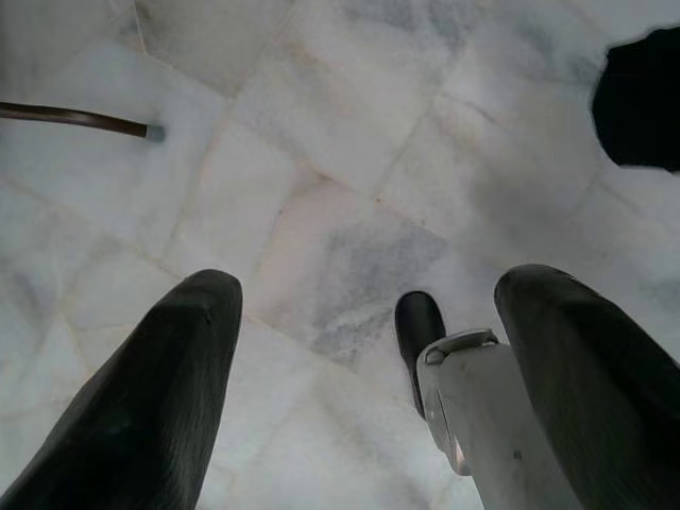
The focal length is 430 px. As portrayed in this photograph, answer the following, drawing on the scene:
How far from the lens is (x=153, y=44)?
0.672 metres

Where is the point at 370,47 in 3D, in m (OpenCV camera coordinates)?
(0.039, -0.324, 0.651)

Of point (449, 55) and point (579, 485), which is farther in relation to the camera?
point (449, 55)

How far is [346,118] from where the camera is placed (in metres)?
0.651

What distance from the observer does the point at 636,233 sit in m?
0.624

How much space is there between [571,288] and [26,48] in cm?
91.4

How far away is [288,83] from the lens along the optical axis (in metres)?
0.657

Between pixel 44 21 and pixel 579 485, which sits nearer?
pixel 579 485

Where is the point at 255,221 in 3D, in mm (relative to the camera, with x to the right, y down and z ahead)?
(-137, -57, 656)

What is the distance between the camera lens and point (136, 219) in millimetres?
674

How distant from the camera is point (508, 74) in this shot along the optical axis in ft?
2.094

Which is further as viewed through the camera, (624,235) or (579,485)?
(624,235)

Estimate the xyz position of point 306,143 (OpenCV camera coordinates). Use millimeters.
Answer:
(-58, -176, 654)

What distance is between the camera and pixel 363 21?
2.141 ft

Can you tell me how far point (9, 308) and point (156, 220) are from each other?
28.4 cm

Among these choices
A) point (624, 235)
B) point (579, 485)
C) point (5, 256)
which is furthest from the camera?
point (5, 256)

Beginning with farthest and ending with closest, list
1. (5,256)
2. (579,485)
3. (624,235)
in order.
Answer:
(5,256)
(624,235)
(579,485)

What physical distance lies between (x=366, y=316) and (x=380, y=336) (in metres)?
0.037

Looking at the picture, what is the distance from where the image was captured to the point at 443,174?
640mm

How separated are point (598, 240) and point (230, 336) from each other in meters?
0.668

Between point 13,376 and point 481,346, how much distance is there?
2.442ft

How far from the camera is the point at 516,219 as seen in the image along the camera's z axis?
632 millimetres

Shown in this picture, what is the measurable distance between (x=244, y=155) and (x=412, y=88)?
0.904 feet
